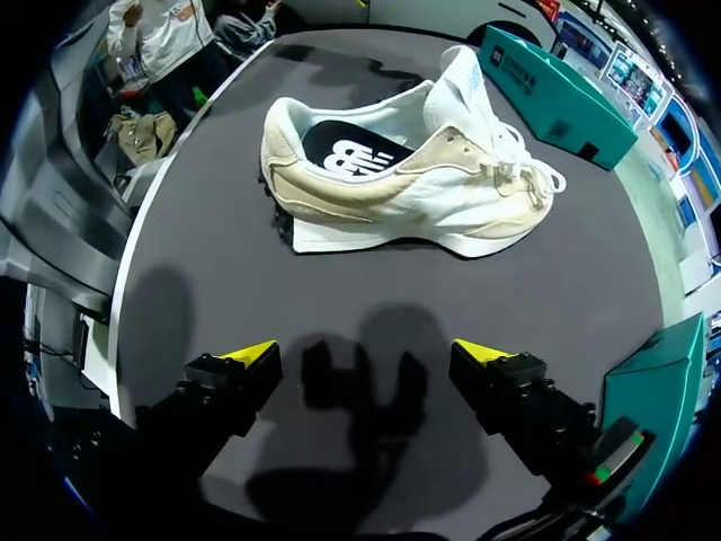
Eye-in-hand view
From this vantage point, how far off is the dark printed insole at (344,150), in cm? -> 16.6 centimeters
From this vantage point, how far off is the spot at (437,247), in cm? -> 21.5 centimeters
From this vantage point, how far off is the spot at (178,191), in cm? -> 24.2 centimeters
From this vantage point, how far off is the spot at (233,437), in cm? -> 14.1 centimeters
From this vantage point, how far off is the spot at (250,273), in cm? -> 20.1 centimeters
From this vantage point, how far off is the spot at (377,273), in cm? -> 20.4 centimeters
